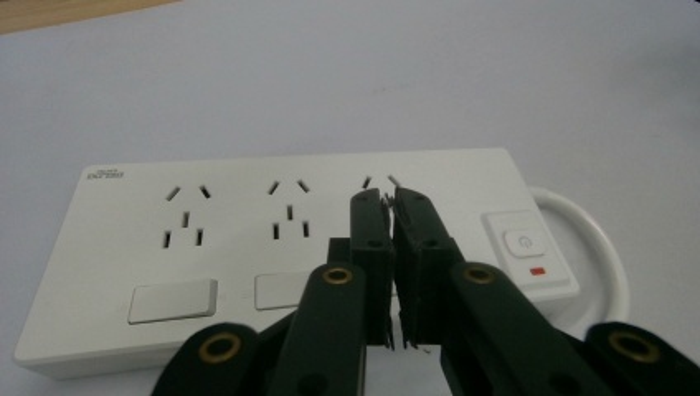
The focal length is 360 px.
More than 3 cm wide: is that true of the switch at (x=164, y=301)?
no
